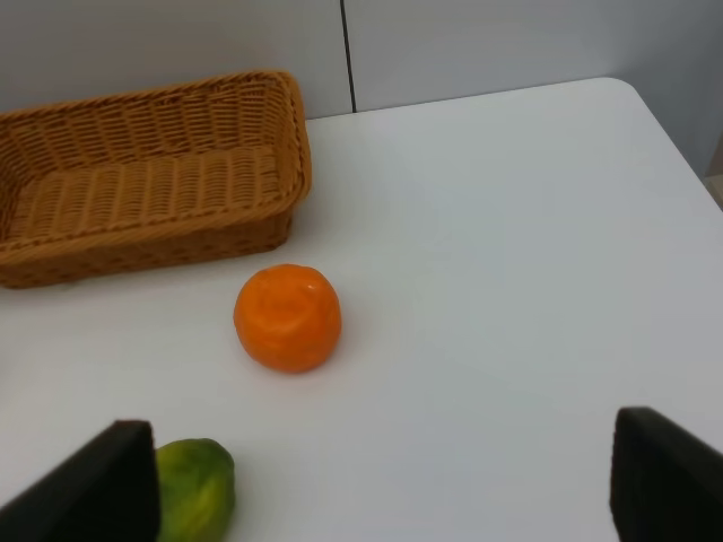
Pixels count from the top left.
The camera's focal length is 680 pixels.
Hey, how wide's the orange at (287, 317)?
72mm
Estimate the real-world distance between the green fruit at (194, 488) and the orange at (287, 317).
123mm
How far from the camera would you say the orange-tan basket at (147, 243) is?
510mm
